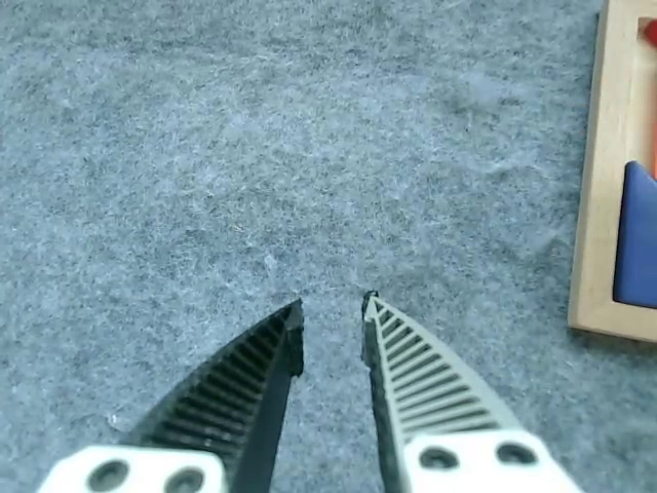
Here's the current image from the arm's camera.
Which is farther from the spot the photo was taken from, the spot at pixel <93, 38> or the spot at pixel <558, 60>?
That would be the spot at pixel <93, 38>.
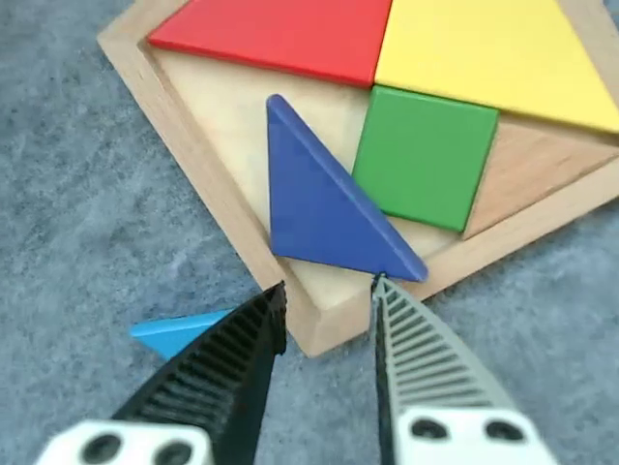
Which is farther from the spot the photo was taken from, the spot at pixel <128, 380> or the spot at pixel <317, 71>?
That would be the spot at pixel <128, 380>.
